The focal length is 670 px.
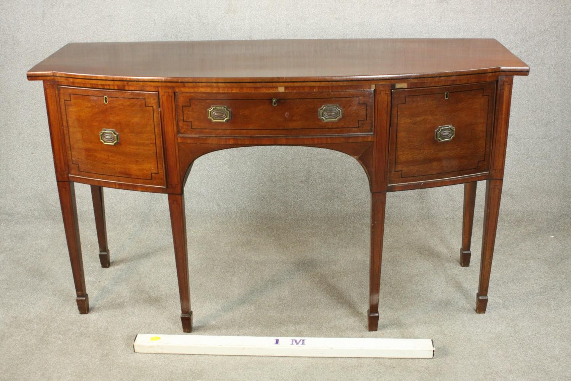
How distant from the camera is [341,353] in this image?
231cm

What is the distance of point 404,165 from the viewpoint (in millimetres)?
2217

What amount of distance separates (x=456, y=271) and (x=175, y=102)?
144cm

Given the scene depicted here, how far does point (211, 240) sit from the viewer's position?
3.11 m

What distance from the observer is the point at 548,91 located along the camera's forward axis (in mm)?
3047

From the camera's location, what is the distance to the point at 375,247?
92.5 inches

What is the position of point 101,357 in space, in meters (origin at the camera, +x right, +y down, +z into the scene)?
(-0.65, 0.59, 2.34)

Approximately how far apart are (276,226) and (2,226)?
4.42 ft

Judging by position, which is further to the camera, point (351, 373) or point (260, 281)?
point (260, 281)

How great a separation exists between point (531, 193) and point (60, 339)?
224 centimetres

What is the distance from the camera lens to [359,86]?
209 cm

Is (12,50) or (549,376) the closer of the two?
(549,376)

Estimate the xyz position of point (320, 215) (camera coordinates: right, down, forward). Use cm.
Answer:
(17, 12, 329)

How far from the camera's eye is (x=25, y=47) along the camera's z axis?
3.05m

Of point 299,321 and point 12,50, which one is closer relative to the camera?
point 299,321

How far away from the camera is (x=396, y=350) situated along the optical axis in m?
2.30

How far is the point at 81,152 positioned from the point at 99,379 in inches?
30.2

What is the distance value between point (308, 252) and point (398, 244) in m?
0.42

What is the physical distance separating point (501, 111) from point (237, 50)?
973mm

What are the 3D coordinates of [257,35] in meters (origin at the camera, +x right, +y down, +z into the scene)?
(-0.12, -0.69, 2.97)

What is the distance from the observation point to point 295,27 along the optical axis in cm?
296
